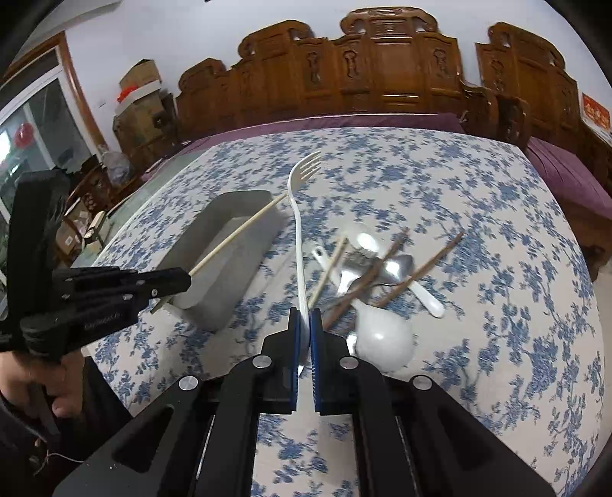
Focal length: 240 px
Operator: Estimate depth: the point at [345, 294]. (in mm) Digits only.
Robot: 248
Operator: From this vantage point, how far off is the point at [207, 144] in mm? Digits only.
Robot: 1387
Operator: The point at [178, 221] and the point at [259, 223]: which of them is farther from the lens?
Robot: point at [178, 221]
